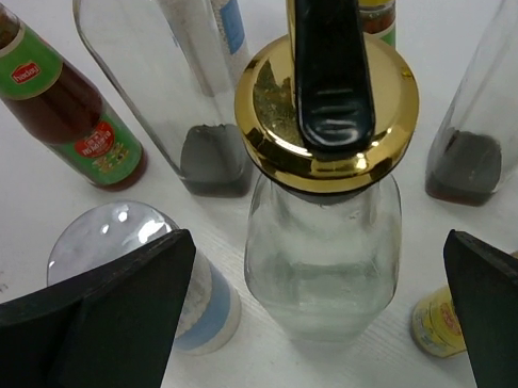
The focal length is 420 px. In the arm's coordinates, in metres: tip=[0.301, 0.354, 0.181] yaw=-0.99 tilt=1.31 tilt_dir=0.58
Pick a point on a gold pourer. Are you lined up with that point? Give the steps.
Gold pourer: pixel (269, 115)
Spot straight below the gripper: (316, 239)
Error right in the picture ~ -0.006 m
Error up in the picture ~ -0.002 m
Picture right, in the arm's axes = (cos(yaw), sin(yaw)) = (cos(-0.99), sin(-0.99)) = (0.549, -0.836)
Picture up, in the arm's axes = (-sin(yaw), cos(yaw)) = (0.836, 0.549)
Move = error right * picture right + error up * picture up = -0.006 * (0.549, -0.836) + (-0.002) * (0.836, 0.549) = (-0.005, 0.004) m
Target = tip + move = (0.301, 0.354) + (-0.005, 0.004) = (0.296, 0.358) m
Length of the move = sqrt((-0.005)**2 + 0.004**2) = 0.006 m
Lined up (within 0.02 m)? 0.006 < 0.02, so yes
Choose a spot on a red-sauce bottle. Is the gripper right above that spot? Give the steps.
Red-sauce bottle: pixel (55, 102)
Spot straight below the gripper: (316, 239)
Error right in the picture ~ -0.159 m
Error up in the picture ~ 0.106 m
Picture right, in the arm's axes = (cos(yaw), sin(yaw)) = (cos(-0.99), sin(-0.99)) = (0.549, -0.836)
Picture up, in the arm's axes = (-sin(yaw), cos(yaw)) = (0.836, 0.549)
Move = error right * picture right + error up * picture up = -0.159 * (0.549, -0.836) + 0.106 * (0.836, 0.549) = (0.001, 0.191) m
Target = tip + move = (0.301, 0.354) + (0.001, 0.191) = (0.302, 0.545) m
Length of the move = sqrt(0.001**2 + 0.191**2) = 0.191 m
Lined up (within 0.02 m)? 0.191 >= 0.02, so no
